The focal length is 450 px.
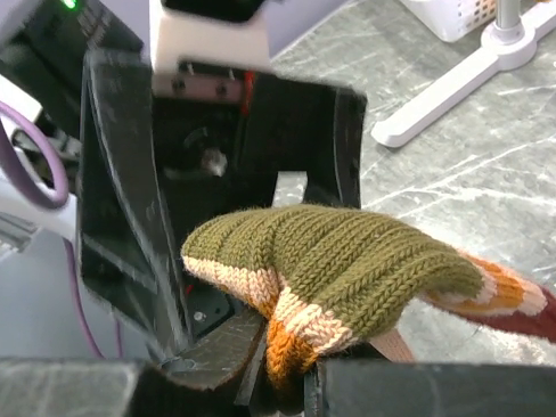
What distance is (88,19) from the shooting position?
9.14 inches

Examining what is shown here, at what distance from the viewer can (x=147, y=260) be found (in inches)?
7.01

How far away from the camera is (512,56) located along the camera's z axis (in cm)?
48.0

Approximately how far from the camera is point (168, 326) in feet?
0.530

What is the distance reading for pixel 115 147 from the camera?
16.6 centimetres

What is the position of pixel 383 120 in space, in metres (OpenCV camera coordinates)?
(0.129, -0.107, 0.543)

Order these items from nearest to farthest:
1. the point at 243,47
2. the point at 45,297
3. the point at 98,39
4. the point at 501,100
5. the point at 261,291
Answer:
the point at 261,291
the point at 243,47
the point at 98,39
the point at 501,100
the point at 45,297

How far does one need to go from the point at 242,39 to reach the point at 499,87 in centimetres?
39.0

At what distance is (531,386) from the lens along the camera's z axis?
0.031 meters

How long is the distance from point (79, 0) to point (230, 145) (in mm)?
105

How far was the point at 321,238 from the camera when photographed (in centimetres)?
9.2

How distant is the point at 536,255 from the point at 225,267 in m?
0.371

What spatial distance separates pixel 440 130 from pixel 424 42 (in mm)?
150

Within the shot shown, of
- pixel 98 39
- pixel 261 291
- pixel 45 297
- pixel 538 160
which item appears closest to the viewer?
pixel 261 291

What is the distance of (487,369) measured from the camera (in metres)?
0.032

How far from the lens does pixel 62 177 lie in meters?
0.299

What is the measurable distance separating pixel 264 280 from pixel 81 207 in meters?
0.117

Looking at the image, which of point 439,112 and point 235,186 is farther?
point 439,112

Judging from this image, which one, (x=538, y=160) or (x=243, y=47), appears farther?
(x=538, y=160)

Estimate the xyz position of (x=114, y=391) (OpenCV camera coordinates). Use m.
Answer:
(-0.012, 0.014, 0.034)

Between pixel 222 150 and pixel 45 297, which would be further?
pixel 45 297

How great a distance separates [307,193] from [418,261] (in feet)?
0.511

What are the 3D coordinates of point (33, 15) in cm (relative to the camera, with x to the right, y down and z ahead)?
(-11.2, -8.9, 21.7)
